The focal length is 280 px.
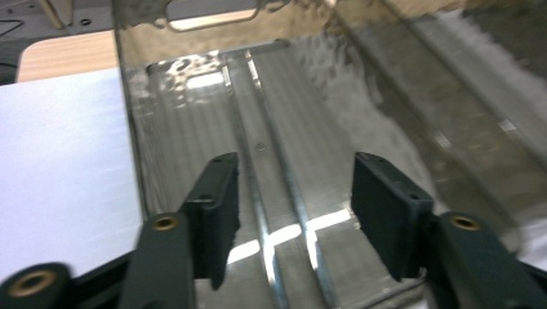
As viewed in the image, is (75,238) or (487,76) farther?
(487,76)

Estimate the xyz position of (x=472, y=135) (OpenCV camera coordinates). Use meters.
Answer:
(0.127, -0.012, 0.176)

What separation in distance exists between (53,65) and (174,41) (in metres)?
0.141

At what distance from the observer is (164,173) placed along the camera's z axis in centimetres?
20.3

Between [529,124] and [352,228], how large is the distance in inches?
8.31

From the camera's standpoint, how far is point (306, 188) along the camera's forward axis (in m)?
0.210

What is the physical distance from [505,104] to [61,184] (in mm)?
394

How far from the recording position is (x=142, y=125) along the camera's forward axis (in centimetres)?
16.6

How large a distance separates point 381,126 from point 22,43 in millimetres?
1601

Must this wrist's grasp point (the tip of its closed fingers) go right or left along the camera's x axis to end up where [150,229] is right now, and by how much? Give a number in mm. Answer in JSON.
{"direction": "left", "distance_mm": 38}

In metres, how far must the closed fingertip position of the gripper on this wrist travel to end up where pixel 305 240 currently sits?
0.092

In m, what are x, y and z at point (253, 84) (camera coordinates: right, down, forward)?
(-0.019, -0.067, 0.265)

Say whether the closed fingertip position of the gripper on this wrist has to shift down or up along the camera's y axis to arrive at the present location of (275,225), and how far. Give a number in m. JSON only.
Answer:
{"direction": "down", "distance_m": 0.042}

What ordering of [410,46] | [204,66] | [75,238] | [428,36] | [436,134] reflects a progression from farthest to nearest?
[428,36], [204,66], [410,46], [75,238], [436,134]

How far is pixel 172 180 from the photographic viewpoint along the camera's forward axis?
206 millimetres

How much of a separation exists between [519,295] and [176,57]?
29.4 cm

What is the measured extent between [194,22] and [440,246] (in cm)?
26.4

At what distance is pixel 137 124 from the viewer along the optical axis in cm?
15.1

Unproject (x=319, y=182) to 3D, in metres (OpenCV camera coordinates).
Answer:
(0.035, 0.021, 0.214)

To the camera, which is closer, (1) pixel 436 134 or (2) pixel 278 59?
(1) pixel 436 134

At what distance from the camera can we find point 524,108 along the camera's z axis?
0.270 meters

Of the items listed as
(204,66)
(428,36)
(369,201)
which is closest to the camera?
(369,201)

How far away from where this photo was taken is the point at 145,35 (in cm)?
24.7

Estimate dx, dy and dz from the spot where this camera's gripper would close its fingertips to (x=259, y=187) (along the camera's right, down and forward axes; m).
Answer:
(-0.020, 0.017, 0.095)

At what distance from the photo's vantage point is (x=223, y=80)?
26.6 centimetres

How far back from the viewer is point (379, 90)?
0.598 feet

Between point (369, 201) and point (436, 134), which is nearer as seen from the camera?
point (369, 201)
